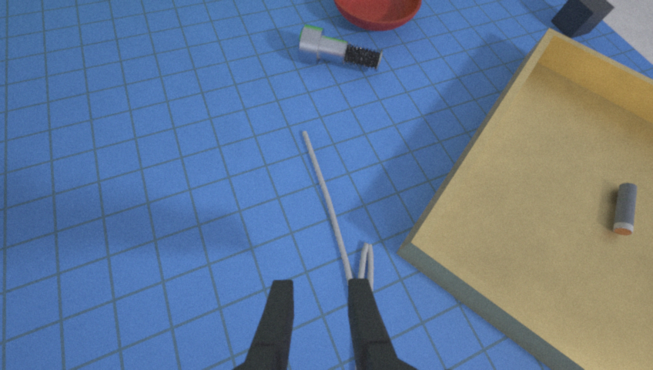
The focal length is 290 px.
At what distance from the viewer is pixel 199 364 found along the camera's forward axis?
0.171 m

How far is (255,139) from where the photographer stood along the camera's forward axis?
0.238 metres

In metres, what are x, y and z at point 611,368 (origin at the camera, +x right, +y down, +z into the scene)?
(0.180, 0.116, 0.185)

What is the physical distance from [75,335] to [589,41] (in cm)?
52.8

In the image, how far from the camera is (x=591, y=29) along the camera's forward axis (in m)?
0.327

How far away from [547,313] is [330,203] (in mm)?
163

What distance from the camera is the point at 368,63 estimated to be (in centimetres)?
26.0

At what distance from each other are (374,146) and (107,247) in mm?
205

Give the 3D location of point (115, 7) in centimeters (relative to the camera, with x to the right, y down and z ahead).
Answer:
(-20.8, -17.5, 29.0)

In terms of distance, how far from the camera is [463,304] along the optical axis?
0.646ft

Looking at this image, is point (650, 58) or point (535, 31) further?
point (650, 58)

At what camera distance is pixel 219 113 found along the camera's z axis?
0.808ft

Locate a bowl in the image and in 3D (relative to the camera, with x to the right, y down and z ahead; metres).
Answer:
(378, 12), at (0.055, -0.183, 0.312)

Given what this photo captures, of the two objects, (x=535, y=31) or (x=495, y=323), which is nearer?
(x=495, y=323)

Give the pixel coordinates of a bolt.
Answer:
(333, 49)

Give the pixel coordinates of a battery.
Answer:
(625, 209)

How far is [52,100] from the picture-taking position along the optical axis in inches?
9.39

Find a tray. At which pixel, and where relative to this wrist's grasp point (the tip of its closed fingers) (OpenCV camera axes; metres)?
[553, 213], offset (0.179, -0.031, 0.090)

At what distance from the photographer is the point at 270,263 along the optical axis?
19.8 cm

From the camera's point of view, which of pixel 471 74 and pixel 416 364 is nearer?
pixel 416 364

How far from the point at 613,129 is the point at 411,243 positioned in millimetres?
245

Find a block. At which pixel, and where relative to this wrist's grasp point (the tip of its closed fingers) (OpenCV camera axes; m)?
[581,16], offset (0.270, -0.230, 0.170)
